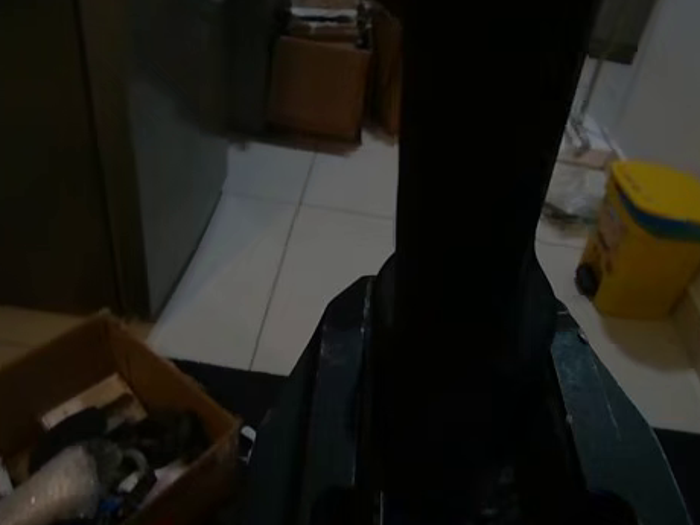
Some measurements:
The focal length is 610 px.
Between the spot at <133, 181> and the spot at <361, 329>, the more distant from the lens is the spot at <133, 181>.
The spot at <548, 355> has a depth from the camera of 7 centimetres.
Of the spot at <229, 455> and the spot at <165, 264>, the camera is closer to the spot at <229, 455>.
